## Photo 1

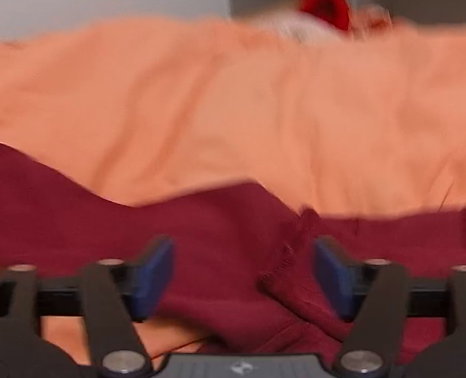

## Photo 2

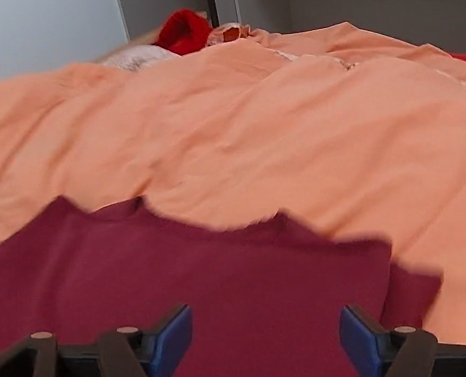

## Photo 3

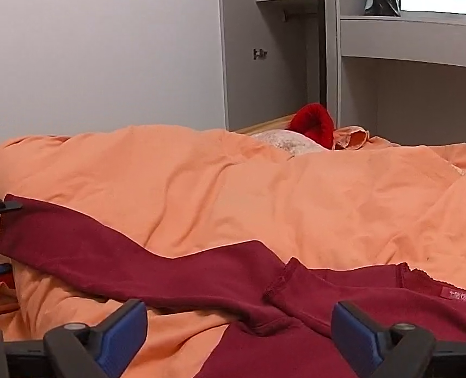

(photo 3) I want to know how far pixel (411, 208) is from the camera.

around 621 mm

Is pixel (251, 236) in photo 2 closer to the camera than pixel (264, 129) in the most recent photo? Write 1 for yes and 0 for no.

1

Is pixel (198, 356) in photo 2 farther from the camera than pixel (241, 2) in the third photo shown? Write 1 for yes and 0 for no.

0

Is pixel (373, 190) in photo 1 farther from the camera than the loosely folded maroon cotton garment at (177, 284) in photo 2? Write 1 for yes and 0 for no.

1

